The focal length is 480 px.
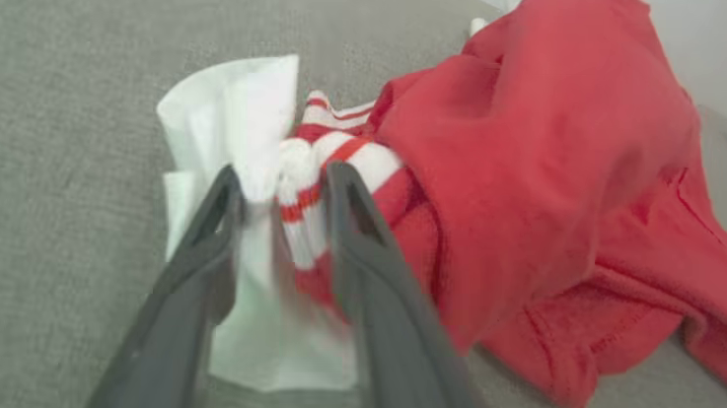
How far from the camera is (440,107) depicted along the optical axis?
0.490 ft

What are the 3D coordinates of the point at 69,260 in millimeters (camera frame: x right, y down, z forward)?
(-90, 18, 135)

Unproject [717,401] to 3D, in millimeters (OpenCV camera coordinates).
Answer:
(162, 91, 250)

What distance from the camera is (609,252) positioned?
21.8cm

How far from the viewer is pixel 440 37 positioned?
0.321 m

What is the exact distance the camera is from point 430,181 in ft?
0.380

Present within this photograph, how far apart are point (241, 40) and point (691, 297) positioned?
22.8cm

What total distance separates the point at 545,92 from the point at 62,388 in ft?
0.528

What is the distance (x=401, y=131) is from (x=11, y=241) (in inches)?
4.70

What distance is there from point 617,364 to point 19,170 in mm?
237

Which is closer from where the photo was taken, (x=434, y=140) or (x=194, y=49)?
(x=434, y=140)

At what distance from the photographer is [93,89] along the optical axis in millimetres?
165

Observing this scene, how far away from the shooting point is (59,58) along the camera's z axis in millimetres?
164

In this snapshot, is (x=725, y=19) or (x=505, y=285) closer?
(x=505, y=285)

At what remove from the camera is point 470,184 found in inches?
4.69

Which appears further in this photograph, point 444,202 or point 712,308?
point 712,308

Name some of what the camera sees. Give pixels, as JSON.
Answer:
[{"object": "striped white cuff", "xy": [374, 167]}]

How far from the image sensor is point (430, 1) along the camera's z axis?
0.359 m
